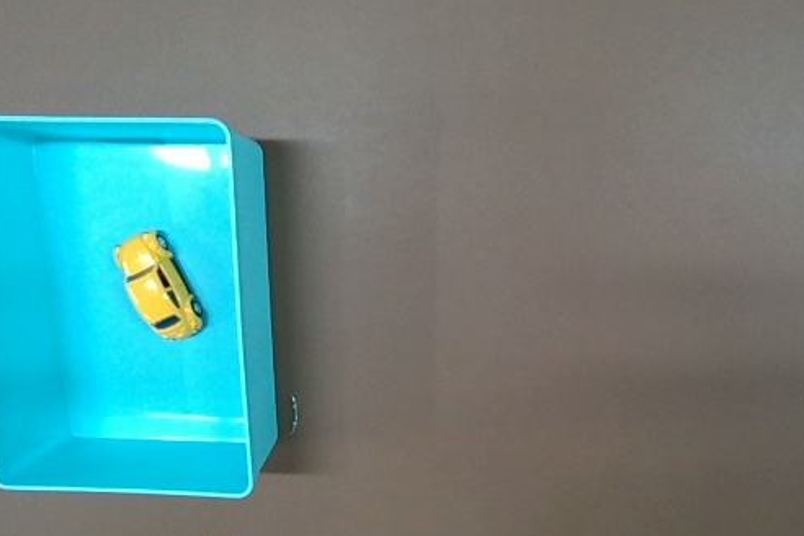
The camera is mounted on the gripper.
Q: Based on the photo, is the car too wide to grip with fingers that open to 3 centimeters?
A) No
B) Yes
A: B
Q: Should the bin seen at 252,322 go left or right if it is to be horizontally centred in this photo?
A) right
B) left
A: A
